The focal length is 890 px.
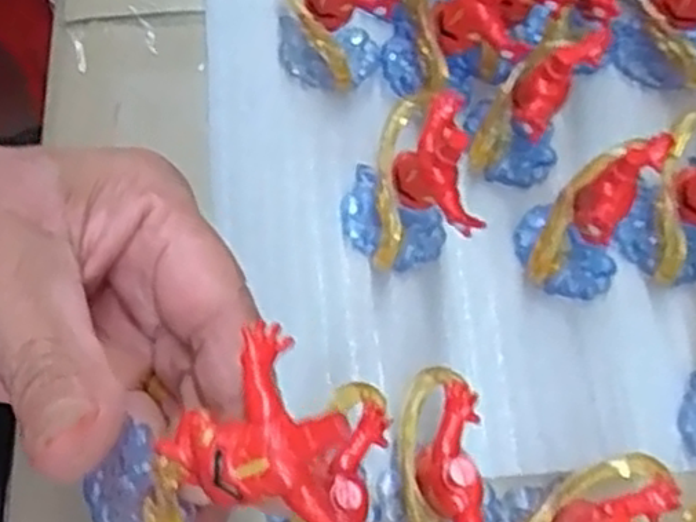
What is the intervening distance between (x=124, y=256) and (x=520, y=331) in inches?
5.46

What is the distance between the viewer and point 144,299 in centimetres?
20.9

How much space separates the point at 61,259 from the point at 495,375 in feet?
0.485

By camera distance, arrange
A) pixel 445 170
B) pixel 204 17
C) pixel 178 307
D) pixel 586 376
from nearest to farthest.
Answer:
pixel 178 307 < pixel 445 170 < pixel 586 376 < pixel 204 17

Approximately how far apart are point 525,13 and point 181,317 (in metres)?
0.171

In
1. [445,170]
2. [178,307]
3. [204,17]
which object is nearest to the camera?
[178,307]

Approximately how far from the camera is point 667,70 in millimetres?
322

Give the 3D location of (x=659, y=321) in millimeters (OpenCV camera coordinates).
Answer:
(98, 19, 297)

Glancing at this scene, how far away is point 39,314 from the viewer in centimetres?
17.9

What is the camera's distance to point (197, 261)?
0.201m

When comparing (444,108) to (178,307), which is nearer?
(178,307)

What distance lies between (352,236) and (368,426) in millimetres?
76

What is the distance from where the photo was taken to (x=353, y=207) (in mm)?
297

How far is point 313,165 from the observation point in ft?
0.995

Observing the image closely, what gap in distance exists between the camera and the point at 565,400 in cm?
28.3

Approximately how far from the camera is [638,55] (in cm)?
32.7

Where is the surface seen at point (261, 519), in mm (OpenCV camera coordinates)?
(-26, 76, 261)

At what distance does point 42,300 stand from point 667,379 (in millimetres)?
198

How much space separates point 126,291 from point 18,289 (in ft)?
0.112

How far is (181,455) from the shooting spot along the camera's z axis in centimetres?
17.6

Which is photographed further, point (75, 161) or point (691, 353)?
point (691, 353)

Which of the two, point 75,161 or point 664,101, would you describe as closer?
point 75,161

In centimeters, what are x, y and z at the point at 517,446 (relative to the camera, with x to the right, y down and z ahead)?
(5.0, 5.6, 27.7)
